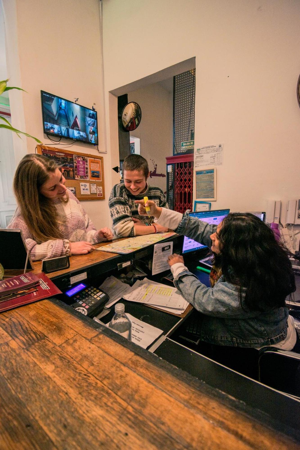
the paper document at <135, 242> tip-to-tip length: 406 mm
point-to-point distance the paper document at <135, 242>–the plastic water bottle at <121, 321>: 436 mm
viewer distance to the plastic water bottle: 867 mm
